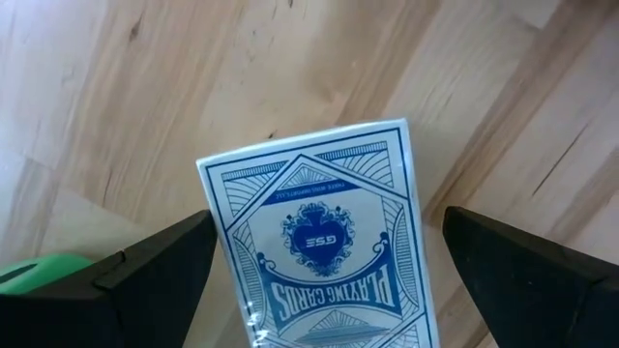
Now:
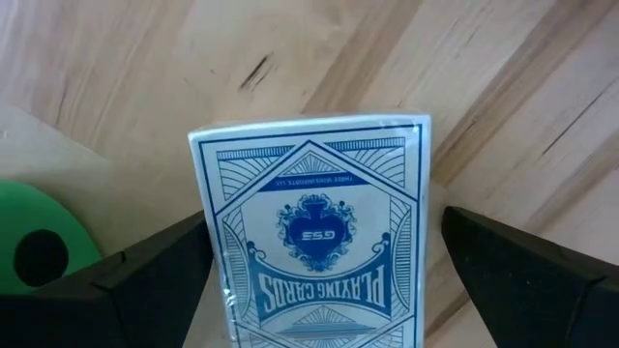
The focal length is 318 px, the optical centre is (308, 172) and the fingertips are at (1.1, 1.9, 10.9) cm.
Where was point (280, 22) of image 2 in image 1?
[281, 104]
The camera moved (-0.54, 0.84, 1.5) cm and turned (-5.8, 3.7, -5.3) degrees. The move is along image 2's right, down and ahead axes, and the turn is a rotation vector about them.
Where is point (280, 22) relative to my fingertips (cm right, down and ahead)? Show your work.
In image 1: (281, 104)
Lens distortion: small
Without the rotation = (281, 104) rotated by (5.8, -3.7, 5.3) degrees = (267, 66)
Disparity in y = 66 − 22 = 44 px
Pixels from centre = 66 − 172 = -106 px
Depth = (focal length × move down − pixels from centre × move ahead) / disparity = (318 × 0.84 − (-106) × 1.5) / 44 = (267.12 − (-159)) / 44 = 426.12 / 44 = 9.7 cm
Right of the camera = (x − centre x) × depth / focal length = (280 − 308) × 9.7 / 318 = -0.9 cm
Down from the camera = (y − centre y) × depth / focal length = (22 − 172) × 9.7 / 318 = -4.6 cm
From the fingertips = (right, down, depth) − fingertips = (-0.9, -4.6, 9.7) − (1.1, 1.9, 10.9) = (-2.0, -6.5, -1.2) cm
Is that point where the fingertips would close? no
